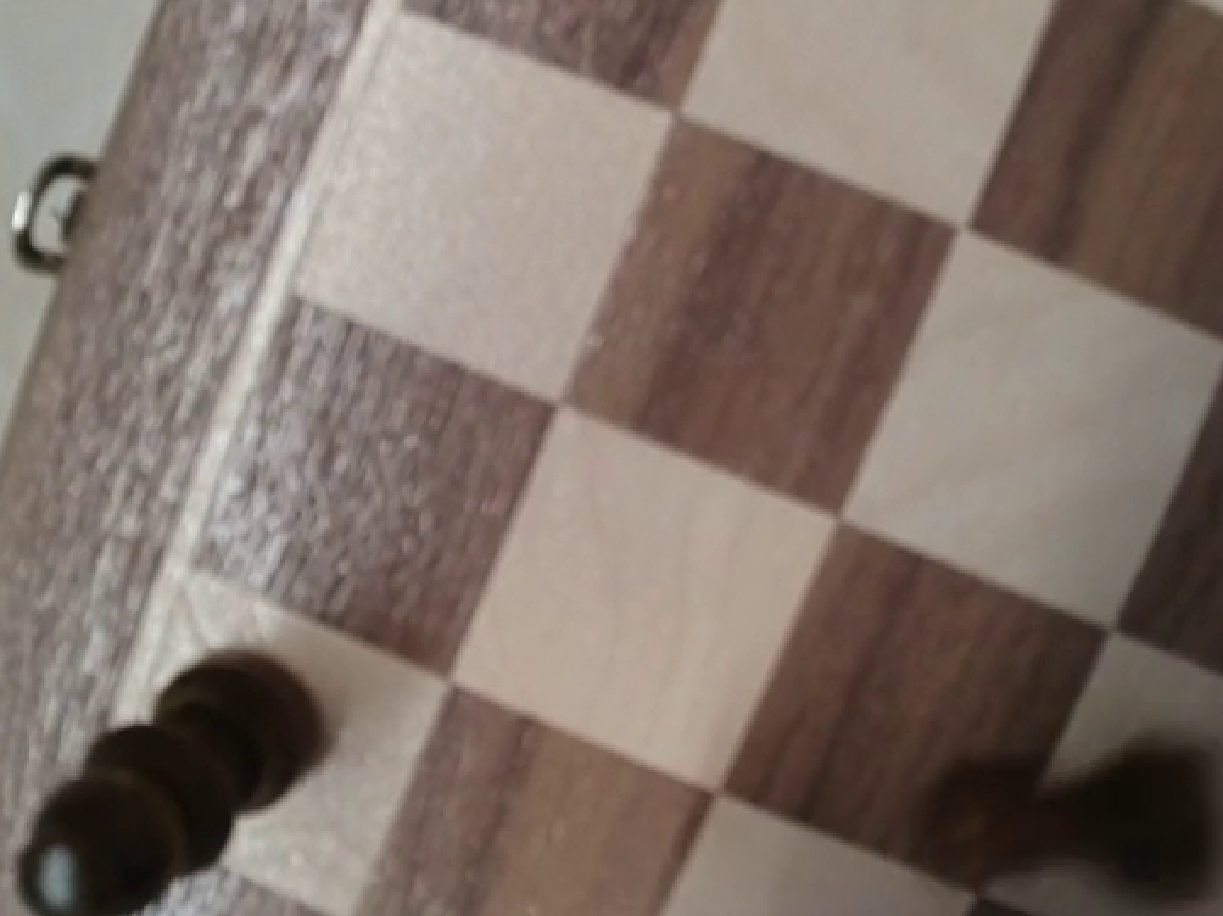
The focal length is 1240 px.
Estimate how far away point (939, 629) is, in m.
0.119
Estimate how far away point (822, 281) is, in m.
0.119
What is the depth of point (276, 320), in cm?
12.5
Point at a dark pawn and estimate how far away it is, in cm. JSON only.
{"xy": [149, 812], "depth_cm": 9.3}
